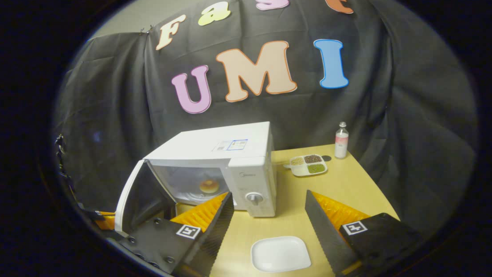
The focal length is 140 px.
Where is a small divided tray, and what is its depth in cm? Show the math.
Position in the image: (306, 165)
Edges: (286, 167), (325, 163)
Span in pixels = √((325 - 286)² + (167 - 163)²) = 39 px
Actual span ≈ 17.6 cm
Distance = focal length × actual span / span in pixels = 140 × 17.6 / 39 = 63.2 cm
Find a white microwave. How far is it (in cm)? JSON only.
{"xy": [212, 161], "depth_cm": 31.7}
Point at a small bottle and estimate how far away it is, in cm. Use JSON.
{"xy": [342, 134], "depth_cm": 56.3}
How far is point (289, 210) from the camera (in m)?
0.392
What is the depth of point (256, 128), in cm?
48.6
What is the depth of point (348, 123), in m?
0.682
